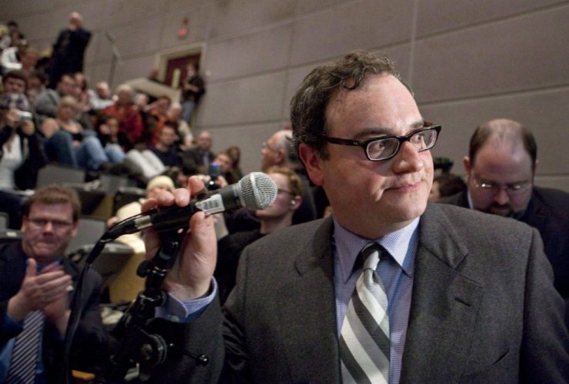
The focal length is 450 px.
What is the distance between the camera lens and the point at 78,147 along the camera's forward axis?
198 inches

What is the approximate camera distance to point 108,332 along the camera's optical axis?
6.12 feet

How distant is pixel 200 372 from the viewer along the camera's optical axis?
102cm

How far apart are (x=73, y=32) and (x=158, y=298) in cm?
801

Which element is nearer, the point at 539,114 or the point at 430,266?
the point at 430,266

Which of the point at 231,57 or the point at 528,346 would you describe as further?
the point at 231,57

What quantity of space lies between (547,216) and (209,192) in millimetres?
1484

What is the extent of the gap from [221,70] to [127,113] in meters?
1.53

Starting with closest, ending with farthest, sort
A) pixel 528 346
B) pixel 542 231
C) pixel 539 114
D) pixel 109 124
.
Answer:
pixel 528 346 → pixel 542 231 → pixel 539 114 → pixel 109 124

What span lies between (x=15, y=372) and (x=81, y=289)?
85 centimetres

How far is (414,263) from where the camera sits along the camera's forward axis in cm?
102

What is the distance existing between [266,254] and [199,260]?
0.23 metres

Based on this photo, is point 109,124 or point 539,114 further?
point 109,124

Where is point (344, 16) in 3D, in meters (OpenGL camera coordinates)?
(0.72, 2.09, -5.30)

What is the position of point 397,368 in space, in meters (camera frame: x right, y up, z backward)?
(0.23, -0.36, -0.92)

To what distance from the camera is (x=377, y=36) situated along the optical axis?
16.2 feet

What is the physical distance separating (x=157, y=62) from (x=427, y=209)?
25.3ft

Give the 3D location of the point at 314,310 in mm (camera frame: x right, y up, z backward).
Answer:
(70, -275, -1029)

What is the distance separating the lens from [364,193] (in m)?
0.97

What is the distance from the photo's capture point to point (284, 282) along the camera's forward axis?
1.12 meters

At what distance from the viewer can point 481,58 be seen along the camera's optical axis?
4117 millimetres

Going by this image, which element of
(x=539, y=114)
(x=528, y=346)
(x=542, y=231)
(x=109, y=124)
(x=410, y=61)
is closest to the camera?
(x=528, y=346)

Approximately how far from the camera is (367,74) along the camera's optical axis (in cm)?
103
